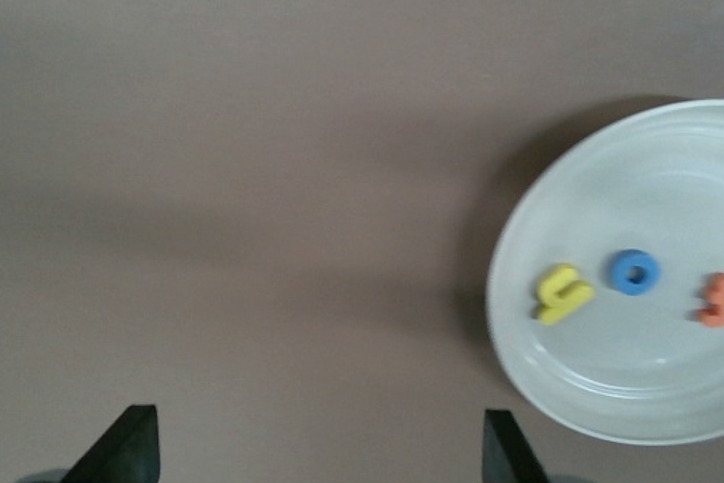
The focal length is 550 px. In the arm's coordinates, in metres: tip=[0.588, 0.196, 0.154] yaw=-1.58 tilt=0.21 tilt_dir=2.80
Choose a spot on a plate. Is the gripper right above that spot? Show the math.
Plate: at (703, 185)
Going straight down, the gripper lands at: (359, 239)
Gap right in the image: about 0.181 m
Gap up in the image: about 0.034 m
Image right, in the arm's axes = (cos(yaw), sin(yaw)) = (cos(-1.58), sin(-1.58)) = (-0.009, -1.000)
Image up, in the arm's axes = (-sin(yaw), cos(yaw)) = (1.000, -0.009)
Move = gap right * image right + gap up * image up = 0.181 * (-0.009, -1.000) + 0.034 * (1.000, -0.009) = (0.032, -0.181) m
Goal = tip + move = (0.588, 0.196) + (0.032, -0.181) = (0.620, 0.015) m
Distance to move = sqrt(0.032^2 + (-0.181)^2) = 0.184 m
Lined up (within 0.02 m)? 0.184 >= 0.02, so no
